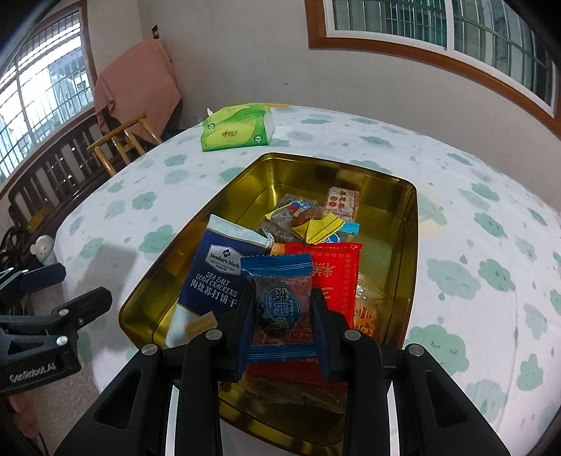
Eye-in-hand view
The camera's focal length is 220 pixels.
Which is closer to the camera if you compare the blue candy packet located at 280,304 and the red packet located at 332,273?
That would be the blue candy packet.
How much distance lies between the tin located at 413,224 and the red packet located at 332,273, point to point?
I get 3.4 inches.
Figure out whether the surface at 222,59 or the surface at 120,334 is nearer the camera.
It's the surface at 120,334.
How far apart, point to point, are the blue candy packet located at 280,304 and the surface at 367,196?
Roughly 6.8 inches.
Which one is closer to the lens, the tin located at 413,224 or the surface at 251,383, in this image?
The surface at 251,383.
